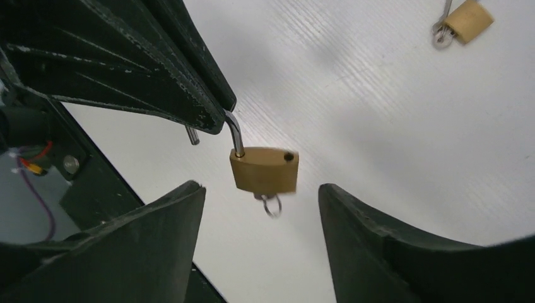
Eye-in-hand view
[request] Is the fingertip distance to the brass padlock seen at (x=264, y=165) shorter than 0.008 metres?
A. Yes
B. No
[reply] B. No
